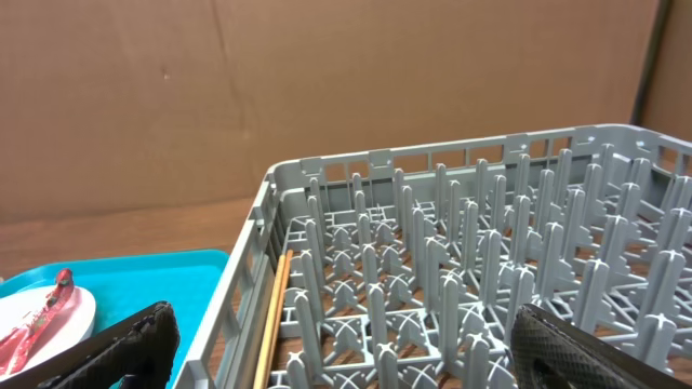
<question>How far from the camera would you say the point at [101, 188] is in cm? Leave out the unit.</question>
<answer>62.8</answer>
<question>I need to know: is the point at [534, 88] over 30 centimeters from the camera? (yes/no)</question>
<answer>yes</answer>
<question>Distance of the point at [127, 199] from the lens in cm? Leave out the unit.</question>
<answer>63.8</answer>
